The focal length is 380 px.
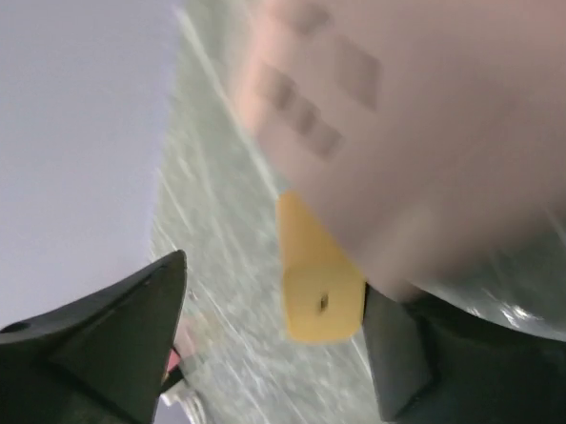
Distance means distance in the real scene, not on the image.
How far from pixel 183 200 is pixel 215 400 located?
41.6 cm

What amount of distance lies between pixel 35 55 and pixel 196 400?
66.8cm

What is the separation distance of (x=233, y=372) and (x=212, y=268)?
0.166 m

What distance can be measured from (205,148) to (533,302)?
0.600ft

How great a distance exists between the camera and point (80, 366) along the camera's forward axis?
0.251ft

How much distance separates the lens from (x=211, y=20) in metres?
0.169

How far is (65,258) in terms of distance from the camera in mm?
350

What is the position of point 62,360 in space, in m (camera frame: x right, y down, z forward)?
(-0.042, 0.028, 0.070)

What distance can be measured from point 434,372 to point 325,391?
20.1 cm

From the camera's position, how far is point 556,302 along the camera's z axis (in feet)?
0.343

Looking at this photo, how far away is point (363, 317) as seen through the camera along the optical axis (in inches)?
5.24

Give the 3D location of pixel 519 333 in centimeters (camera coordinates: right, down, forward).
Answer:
(4.6, 2.4, 7.2)

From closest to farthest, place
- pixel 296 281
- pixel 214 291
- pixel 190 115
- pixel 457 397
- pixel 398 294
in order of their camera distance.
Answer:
pixel 457 397
pixel 398 294
pixel 296 281
pixel 190 115
pixel 214 291

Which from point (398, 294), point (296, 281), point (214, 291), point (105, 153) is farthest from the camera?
point (214, 291)

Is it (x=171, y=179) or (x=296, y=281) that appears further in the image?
(x=171, y=179)

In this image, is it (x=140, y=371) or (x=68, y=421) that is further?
(x=140, y=371)

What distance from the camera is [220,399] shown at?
1.796 ft

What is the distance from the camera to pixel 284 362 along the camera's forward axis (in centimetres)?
28.5

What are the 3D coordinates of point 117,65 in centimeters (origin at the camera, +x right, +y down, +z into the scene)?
(-8.7, -7.7, 19.5)

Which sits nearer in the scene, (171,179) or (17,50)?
(17,50)

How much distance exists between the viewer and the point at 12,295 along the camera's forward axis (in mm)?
350

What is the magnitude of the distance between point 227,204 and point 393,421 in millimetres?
167

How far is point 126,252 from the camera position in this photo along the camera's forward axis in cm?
43.8
